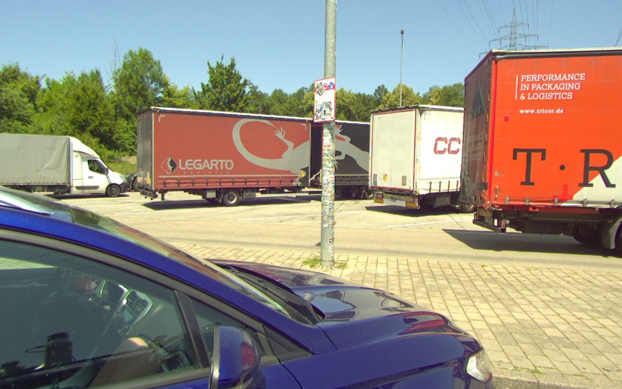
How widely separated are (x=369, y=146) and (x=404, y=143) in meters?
1.86

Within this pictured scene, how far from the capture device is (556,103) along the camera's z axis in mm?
9179

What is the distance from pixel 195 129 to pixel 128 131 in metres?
24.2

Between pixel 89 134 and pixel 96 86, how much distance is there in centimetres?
622

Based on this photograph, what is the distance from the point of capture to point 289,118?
20.4m

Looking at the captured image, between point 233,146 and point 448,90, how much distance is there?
10.2 meters

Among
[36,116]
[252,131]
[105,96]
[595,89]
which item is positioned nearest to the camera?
[595,89]

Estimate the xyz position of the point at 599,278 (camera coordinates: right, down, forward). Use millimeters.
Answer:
(3888, 1090, 6296)

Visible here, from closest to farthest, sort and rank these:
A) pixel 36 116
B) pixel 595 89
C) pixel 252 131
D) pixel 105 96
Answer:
pixel 595 89 < pixel 252 131 < pixel 36 116 < pixel 105 96

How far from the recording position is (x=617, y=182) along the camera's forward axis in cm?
909

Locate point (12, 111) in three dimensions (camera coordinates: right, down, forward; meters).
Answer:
(-26.04, -6.94, 35.14)

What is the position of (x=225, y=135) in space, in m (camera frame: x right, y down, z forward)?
(-3.77, -2.49, 18.56)

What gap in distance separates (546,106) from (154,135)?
13.4 metres

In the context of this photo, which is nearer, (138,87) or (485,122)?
(485,122)

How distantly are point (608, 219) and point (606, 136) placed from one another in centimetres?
160

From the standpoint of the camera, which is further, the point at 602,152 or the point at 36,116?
the point at 36,116

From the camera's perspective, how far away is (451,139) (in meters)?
10.3

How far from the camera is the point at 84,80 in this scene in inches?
1413

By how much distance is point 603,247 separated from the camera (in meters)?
9.26

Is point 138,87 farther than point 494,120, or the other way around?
point 138,87

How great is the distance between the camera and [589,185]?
9151 millimetres

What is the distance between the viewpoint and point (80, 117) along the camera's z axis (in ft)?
114

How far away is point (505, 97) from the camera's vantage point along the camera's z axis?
30.3 ft
